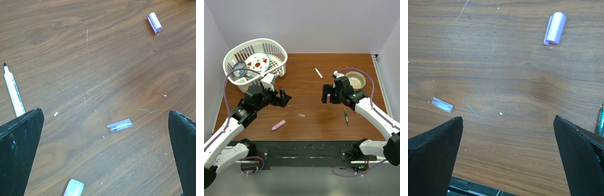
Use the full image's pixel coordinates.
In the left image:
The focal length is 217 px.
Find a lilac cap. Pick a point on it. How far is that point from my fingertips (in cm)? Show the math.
Where the fingertips would meet: pixel (104, 115), depth ≈ 14.8 cm
Lilac cap: pixel (155, 22), depth ≈ 46.4 cm
Ahead = object depth − fingertip depth = 46.4 − 14.8 = 31.6 cm
Right of the fingertips ≈ 9.0 cm
Down from the fingertips ≈ -14.7 cm
Total distance = √(ahead² + right² + down²) = √(31.6² + 9.0² + (-14.7)²) = 36.0 cm
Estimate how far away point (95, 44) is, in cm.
42.2
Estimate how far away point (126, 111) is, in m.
0.40
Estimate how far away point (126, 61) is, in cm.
43.2
